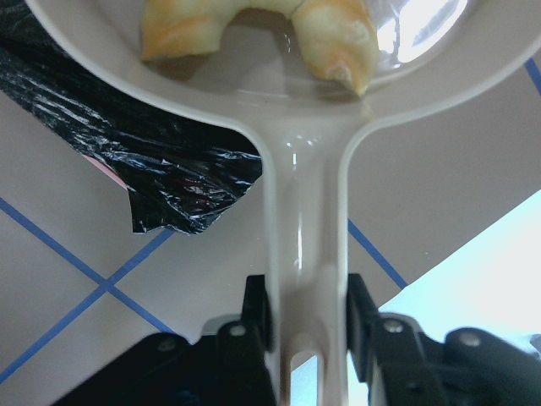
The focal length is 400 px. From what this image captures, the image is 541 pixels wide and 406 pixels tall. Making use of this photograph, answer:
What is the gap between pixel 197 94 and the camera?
182mm

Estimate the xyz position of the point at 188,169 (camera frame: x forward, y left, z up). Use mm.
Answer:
(286, 64, 23)

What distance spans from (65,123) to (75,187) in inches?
5.19

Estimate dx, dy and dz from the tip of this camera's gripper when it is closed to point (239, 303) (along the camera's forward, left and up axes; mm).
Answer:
(286, 54, -76)

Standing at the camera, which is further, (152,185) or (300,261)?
(152,185)

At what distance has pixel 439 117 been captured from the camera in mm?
397

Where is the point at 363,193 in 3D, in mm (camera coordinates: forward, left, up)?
(416, -90, 9)

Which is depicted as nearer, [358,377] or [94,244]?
[358,377]

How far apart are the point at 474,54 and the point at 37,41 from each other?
26.1cm

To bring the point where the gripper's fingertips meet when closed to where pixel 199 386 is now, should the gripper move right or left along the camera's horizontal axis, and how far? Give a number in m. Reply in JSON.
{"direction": "left", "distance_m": 0.032}

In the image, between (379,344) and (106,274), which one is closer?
(379,344)

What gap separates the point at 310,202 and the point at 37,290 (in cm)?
38.4

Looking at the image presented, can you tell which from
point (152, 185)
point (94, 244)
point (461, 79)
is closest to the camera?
point (461, 79)

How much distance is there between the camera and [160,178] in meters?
0.286

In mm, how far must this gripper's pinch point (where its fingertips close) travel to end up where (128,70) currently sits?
118

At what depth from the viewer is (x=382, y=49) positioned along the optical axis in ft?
0.649

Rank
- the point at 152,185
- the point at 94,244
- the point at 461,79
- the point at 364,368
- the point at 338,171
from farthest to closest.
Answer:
the point at 94,244 > the point at 152,185 > the point at 461,79 > the point at 338,171 > the point at 364,368

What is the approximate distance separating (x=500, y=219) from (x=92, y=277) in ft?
1.480

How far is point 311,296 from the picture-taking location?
0.490ft

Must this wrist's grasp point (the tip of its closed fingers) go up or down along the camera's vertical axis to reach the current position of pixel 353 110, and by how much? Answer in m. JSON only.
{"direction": "up", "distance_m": 0.079}

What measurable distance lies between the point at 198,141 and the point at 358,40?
137mm

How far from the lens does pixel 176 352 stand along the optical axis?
0.336ft

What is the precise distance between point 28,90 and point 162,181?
103 mm

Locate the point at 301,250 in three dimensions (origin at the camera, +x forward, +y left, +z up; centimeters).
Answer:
(15.0, -0.9, -1.9)

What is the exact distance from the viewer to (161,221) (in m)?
0.293

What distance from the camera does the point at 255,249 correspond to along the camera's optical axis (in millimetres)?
423

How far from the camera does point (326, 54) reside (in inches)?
7.45
